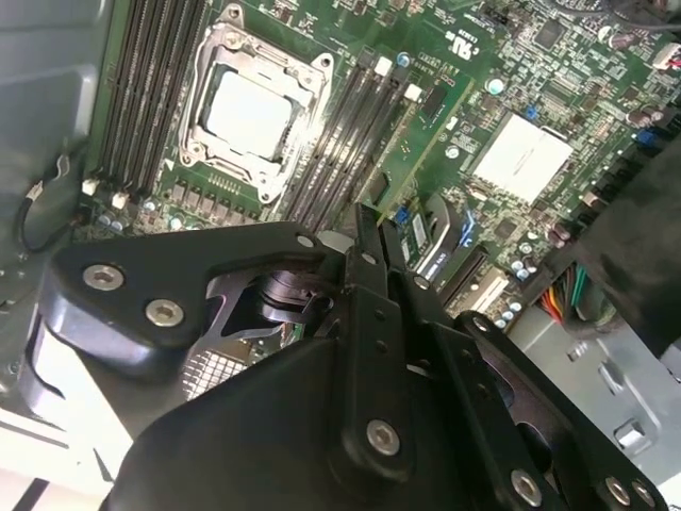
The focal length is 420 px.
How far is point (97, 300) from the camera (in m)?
0.070
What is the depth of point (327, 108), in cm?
25.1
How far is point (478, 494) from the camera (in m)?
0.067
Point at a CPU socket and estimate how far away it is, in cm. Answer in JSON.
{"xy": [250, 112], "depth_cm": 25.0}
